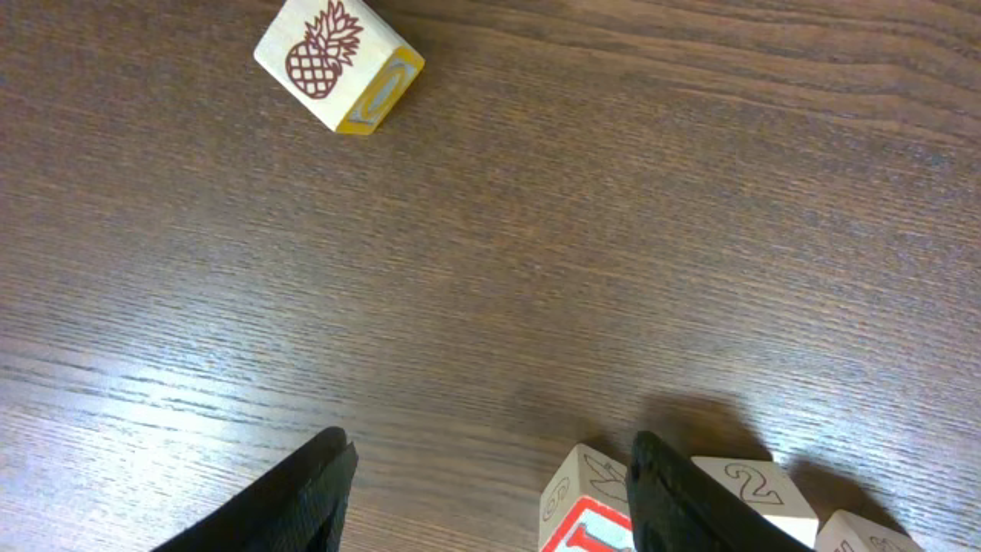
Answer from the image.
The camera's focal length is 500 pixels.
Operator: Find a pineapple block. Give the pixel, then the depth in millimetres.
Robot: [339, 62], 132mm
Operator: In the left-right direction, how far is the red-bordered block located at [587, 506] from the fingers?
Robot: Just about 32mm to the right.
